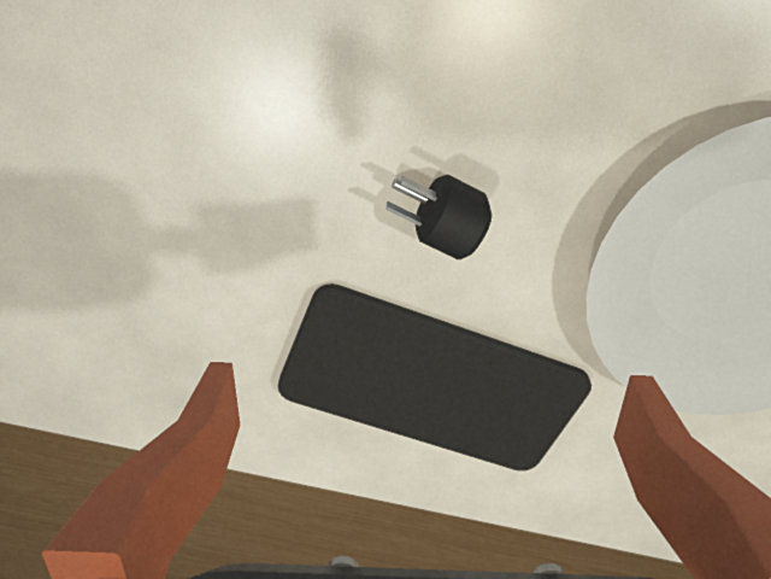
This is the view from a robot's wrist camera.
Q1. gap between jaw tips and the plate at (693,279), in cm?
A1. 20 cm

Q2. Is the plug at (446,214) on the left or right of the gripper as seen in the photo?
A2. right

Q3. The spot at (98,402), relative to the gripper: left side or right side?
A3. left

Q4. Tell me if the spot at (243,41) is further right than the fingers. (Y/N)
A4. N

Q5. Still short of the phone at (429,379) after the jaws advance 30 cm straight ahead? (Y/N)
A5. N

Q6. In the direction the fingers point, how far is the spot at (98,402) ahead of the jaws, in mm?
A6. 135 mm

